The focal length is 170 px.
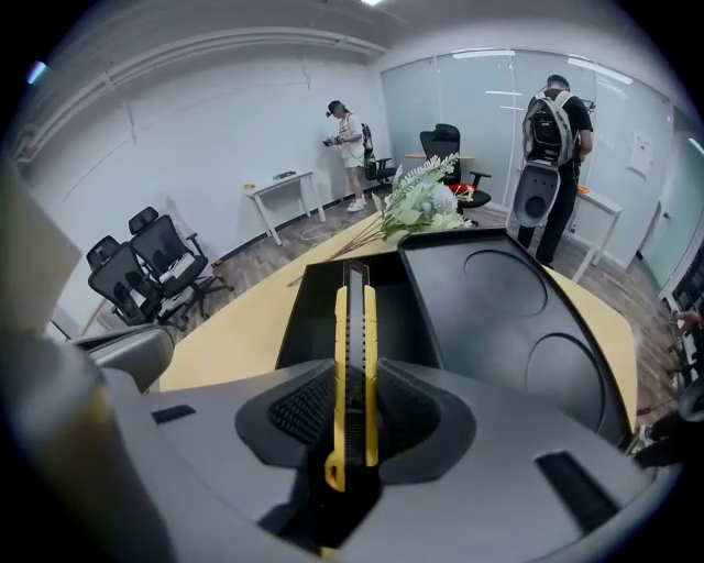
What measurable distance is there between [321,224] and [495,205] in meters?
2.582

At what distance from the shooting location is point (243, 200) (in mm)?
1843

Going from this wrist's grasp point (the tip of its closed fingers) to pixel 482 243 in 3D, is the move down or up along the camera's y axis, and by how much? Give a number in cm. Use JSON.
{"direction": "up", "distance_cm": 8.9}

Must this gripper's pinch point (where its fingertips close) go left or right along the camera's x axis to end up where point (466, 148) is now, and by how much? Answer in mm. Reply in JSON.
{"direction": "right", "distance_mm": 1590}

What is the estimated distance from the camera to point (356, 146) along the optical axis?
1.835 m

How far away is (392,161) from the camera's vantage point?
2.832 m

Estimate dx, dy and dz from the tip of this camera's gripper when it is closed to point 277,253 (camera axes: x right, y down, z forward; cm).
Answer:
(-91.4, -36.3, 171.7)

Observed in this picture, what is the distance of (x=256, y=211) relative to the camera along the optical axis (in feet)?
6.656

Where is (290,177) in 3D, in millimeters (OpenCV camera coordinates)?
(-767, -1195, 1691)

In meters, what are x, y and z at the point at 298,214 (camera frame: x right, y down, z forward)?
(-0.927, -1.039, 2.480)

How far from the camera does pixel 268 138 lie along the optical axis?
5.388ft

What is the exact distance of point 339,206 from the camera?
8.857 ft

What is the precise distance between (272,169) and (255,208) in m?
0.578

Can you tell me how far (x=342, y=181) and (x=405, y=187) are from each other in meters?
2.908

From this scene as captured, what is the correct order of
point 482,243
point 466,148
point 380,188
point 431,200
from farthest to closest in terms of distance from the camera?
1. point 380,188
2. point 466,148
3. point 431,200
4. point 482,243

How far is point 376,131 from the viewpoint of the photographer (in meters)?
2.379

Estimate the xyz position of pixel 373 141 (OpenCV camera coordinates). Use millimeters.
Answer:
(295, -2474, 2461)

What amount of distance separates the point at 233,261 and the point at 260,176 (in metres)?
1.190

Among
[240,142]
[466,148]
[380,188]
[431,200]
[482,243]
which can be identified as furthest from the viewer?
[380,188]

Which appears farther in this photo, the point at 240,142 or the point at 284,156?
the point at 284,156

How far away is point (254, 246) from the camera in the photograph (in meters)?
2.120

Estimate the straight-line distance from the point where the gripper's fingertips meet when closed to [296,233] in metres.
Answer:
2.315

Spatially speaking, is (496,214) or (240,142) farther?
(496,214)

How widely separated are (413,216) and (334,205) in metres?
2.896

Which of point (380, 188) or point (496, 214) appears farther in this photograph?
point (380, 188)

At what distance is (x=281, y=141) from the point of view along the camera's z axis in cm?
175.6

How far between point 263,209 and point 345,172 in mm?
1649
